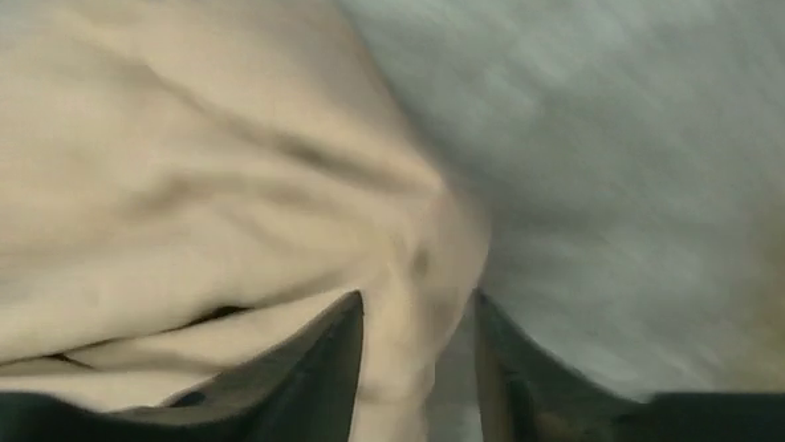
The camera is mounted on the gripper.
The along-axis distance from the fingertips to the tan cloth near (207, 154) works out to 171 mm.
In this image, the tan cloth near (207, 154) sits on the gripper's left.
